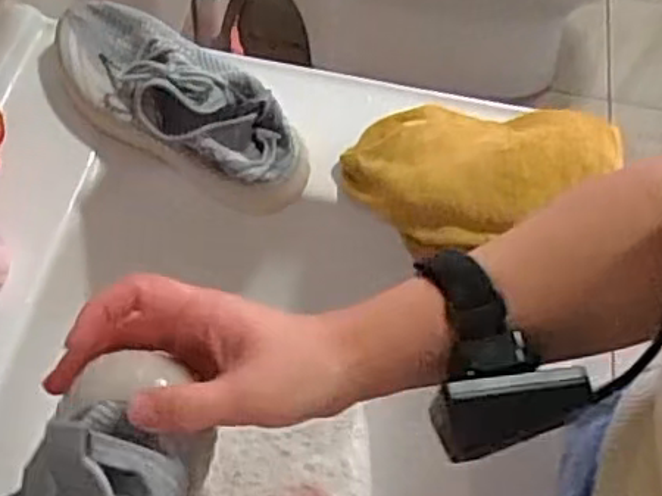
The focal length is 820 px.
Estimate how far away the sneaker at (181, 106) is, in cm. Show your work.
Edges: (56, 30), (309, 172)
True span parallel to the image plane: about 22.1 cm
Apparent span = sqrt((309 - 56)^2 + (172 - 30)^2) = 290 px
Distance from the camera = focal length * true span / apparent span = 820 * 22.1 / 290 = 62.5 cm
